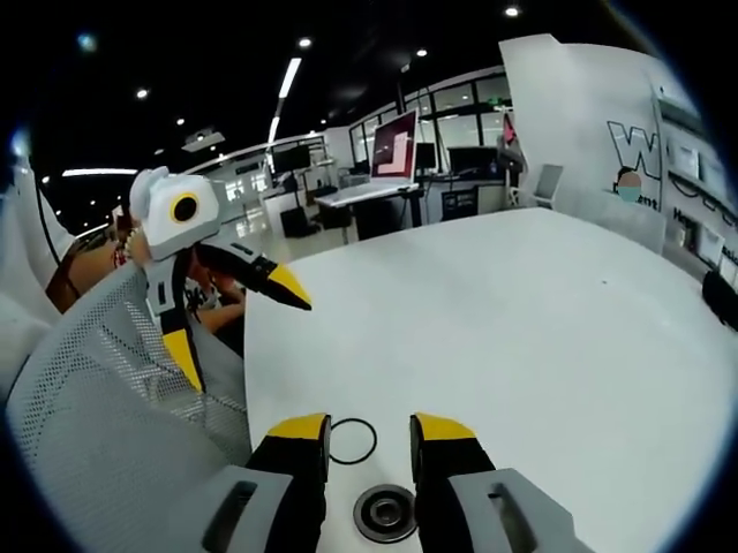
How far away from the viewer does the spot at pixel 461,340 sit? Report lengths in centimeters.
25.8 centimeters or so.

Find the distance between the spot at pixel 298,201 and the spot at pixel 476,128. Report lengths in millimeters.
roughly 2948 millimeters

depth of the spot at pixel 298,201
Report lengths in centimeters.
345.0 centimeters.

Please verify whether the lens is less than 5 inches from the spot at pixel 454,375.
no

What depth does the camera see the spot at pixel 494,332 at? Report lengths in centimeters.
About 26.0 centimeters from the camera.

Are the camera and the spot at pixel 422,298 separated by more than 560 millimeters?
no

